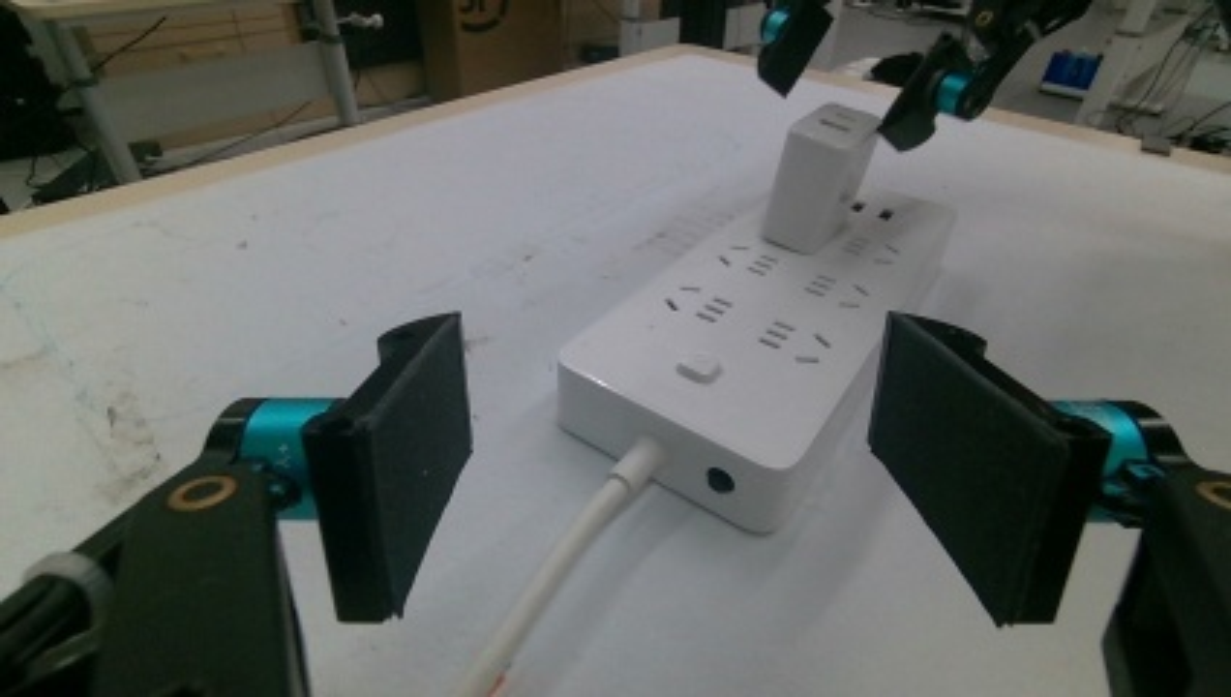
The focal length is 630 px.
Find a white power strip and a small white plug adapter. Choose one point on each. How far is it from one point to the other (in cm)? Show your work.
White power strip: at (721, 367), depth ≈ 20.6 cm
Small white plug adapter: at (831, 137), depth ≈ 24.8 cm
Difference in the image plane ≈ 10.3 cm
Depth difference = 24.8 - 20.6 = 4.2 cm
Straight-line distance = √(difference in the image plane² + depth difference²) = √(10.3² + 4.2²) = 11.1 cm
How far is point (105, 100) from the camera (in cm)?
154.8
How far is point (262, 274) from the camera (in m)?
0.305
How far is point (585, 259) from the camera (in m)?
0.326
